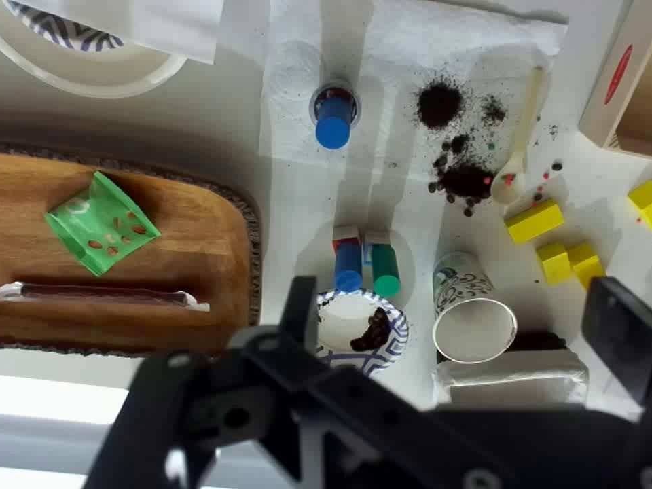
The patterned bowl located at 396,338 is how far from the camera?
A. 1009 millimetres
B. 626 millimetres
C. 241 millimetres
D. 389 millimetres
B. 626 millimetres
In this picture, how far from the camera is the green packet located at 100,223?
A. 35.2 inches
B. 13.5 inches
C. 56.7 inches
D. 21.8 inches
D. 21.8 inches
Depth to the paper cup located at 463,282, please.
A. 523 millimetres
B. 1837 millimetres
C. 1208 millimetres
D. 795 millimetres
A. 523 millimetres
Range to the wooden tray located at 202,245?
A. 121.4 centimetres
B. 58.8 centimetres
B. 58.8 centimetres
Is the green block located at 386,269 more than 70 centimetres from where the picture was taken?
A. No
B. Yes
A. No
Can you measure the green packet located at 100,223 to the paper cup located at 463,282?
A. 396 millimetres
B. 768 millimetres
A. 396 millimetres
